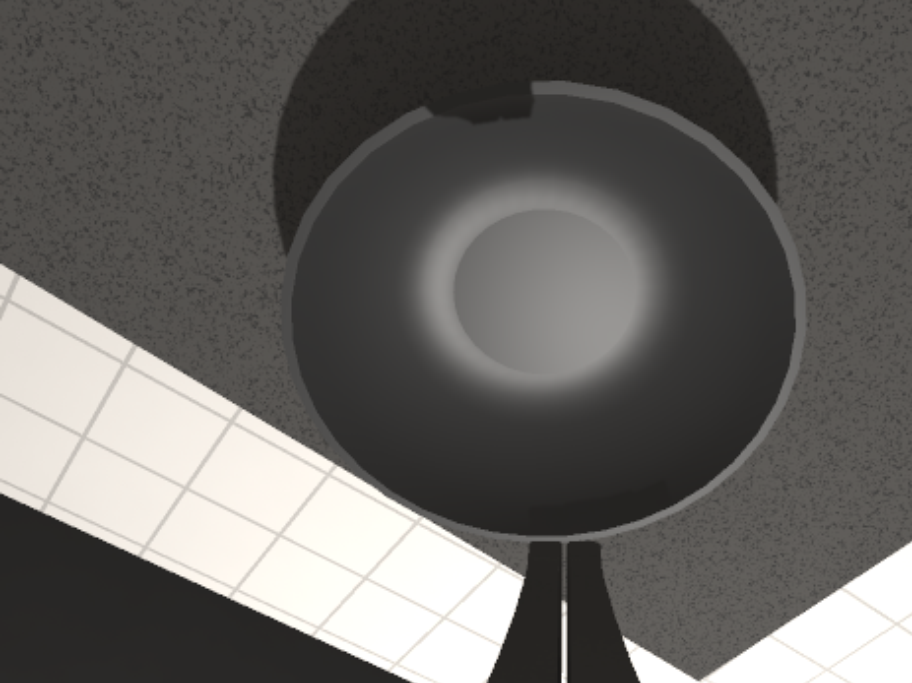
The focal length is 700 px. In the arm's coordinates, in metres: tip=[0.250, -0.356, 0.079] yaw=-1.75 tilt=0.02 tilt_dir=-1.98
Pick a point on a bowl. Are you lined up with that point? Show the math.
Bowl: at (542, 311)
Spot straight below the gripper: (558, 290)
Gap right in the image ≈ -0.005 m
Gap up in the image ≈ -0.008 m
Image right, in the arm's axes = (cos(yaw), sin(yaw)) = (cos(-1.75), sin(-1.75)) = (-0.178, -0.984)
Image up, in the arm's axes = (-sin(yaw), cos(yaw)) = (0.984, -0.178)
Move = gap right · image right + gap up · image up = -0.005 · (-0.178, -0.984) + (-0.008) · (0.984, -0.178) = (-0.007, 0.006) m
Goal = tip + move = (0.250, -0.356) + (-0.007, 0.006) = (0.243, -0.350) m
Distance to move = √((-0.007)² + 0.006²) = 0.009 m
Lined up (within 0.02 m)? 0.009 < 0.02, so yes
